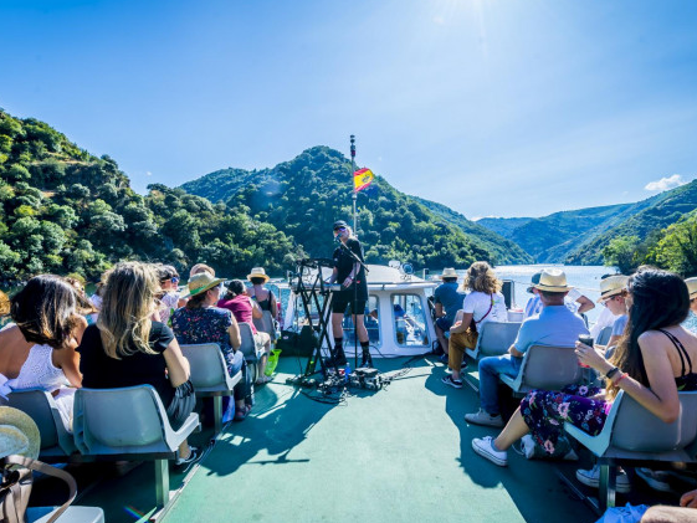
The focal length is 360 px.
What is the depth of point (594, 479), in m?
2.328
